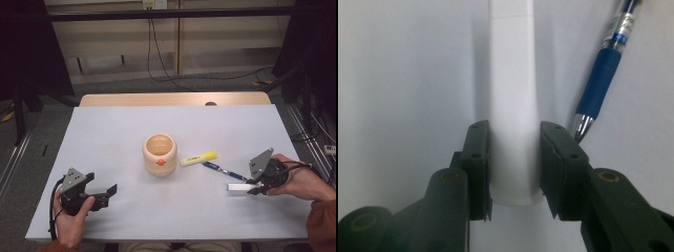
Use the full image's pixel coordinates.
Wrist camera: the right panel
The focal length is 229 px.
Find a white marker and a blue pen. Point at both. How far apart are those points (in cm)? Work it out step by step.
White marker: pixel (511, 79), depth ≈ 9.0 cm
Blue pen: pixel (602, 79), depth ≈ 11.9 cm
Offset across the image ≈ 5.0 cm
Depth offset = 11.9 − 9.0 = 2.9 cm
Distance = √(offset across the image² + depth offset²) = √(5.0² + 2.9²) = 5.8 cm
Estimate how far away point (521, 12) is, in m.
0.090
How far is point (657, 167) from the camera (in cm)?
12.9
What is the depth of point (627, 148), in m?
0.129
